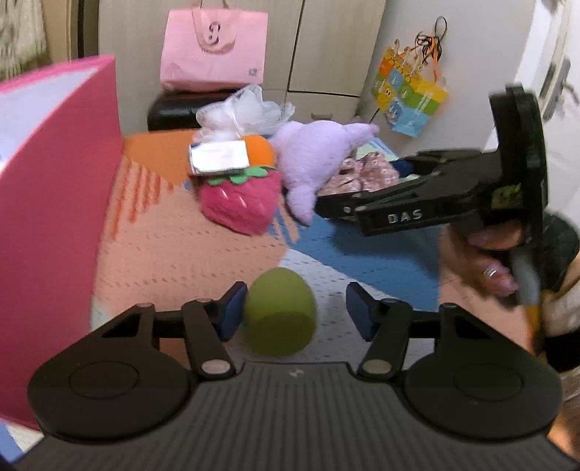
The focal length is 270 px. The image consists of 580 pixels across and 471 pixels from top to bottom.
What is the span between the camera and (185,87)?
707mm

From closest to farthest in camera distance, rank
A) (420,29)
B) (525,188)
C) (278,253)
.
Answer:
1. (525,188)
2. (278,253)
3. (420,29)

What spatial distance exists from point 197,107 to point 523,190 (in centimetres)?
79.3

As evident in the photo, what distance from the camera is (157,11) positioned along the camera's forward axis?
570 mm

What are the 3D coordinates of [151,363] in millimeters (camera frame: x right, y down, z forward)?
(-35, 32, 57)

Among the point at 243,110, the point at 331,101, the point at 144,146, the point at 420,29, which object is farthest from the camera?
the point at 331,101

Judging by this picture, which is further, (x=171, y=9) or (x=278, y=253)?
(x=171, y=9)

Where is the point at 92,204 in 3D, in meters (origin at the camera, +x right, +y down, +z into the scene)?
(-0.146, -0.021, 0.163)

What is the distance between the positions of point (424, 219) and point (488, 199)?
4.8cm

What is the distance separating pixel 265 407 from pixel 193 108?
817 mm

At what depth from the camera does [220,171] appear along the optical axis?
0.614ft

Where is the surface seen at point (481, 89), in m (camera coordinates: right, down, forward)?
(0.521, -0.392, 0.529)

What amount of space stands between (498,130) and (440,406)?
5.90 inches

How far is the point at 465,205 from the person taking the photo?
13.7 centimetres

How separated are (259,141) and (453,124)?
0.70m

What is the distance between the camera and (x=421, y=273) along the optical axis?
0.698 feet

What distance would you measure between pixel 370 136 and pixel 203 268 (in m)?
0.18

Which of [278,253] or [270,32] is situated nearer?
[278,253]

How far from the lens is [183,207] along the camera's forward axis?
219 millimetres

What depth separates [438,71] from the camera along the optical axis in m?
0.64

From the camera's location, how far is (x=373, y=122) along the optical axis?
1.06m

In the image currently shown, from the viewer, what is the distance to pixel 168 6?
1.876ft

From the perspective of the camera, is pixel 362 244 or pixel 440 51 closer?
pixel 362 244
